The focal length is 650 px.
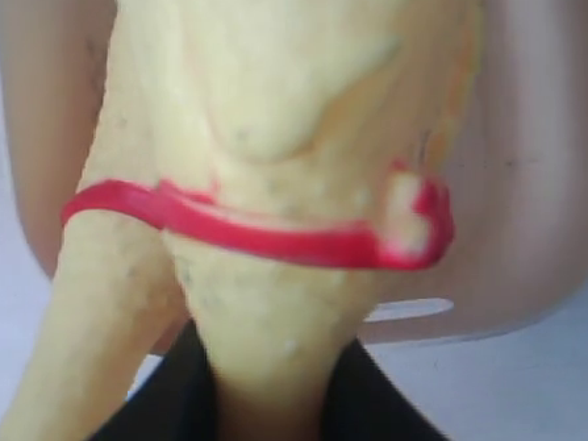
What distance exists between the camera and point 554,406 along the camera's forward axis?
31.3 centimetres

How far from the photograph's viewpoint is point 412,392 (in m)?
0.316

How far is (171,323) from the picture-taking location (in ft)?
0.544

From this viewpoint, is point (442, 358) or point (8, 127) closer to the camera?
point (8, 127)

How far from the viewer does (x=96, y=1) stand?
0.231 m

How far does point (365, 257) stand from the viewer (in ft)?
0.280

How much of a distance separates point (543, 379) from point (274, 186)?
10.74 inches

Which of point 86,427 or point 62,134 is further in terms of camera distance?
point 62,134

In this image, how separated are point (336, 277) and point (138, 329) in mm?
84

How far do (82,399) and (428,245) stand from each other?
0.096 m

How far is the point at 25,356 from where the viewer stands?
0.327m

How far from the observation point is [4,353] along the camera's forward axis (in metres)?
0.328

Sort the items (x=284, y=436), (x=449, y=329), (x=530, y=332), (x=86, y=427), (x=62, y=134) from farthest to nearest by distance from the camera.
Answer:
(x=530, y=332) → (x=62, y=134) → (x=449, y=329) → (x=86, y=427) → (x=284, y=436)

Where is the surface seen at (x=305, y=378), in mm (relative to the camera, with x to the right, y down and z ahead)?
(2, 22, 93)

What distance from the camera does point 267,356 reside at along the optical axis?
9.2 centimetres

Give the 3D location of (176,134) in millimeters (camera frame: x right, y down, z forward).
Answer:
(-15, -11, 81)

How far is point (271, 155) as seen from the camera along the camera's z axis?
0.251 ft

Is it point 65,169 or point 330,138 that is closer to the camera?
point 330,138

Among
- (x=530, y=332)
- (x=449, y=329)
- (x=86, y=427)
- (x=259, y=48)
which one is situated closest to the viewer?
(x=259, y=48)

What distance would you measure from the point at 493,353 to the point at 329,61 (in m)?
0.271

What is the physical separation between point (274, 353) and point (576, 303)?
0.259 meters

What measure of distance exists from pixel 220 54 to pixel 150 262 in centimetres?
9.3

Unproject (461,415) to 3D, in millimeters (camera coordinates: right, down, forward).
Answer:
(78, 91, 315)
